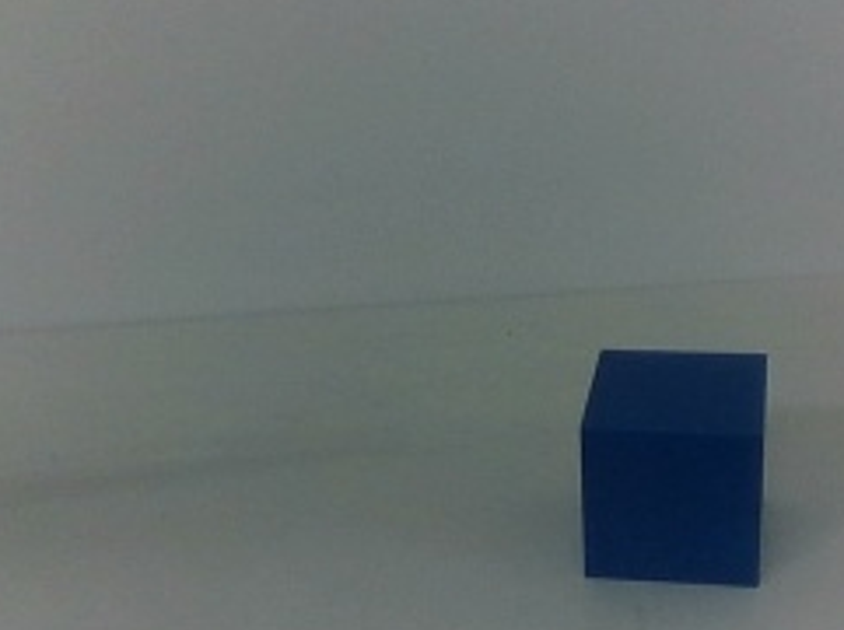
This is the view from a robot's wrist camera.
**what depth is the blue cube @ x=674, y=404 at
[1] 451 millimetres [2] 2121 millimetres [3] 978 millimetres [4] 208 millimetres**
1

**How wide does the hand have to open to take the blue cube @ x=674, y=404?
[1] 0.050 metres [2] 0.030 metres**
1

